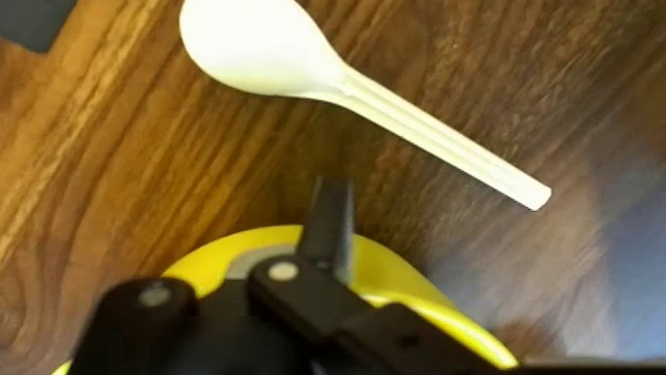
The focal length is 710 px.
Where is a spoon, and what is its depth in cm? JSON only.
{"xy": [252, 37], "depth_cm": 22.5}
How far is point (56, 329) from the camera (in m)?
0.282
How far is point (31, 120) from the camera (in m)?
0.234
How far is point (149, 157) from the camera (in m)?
0.248
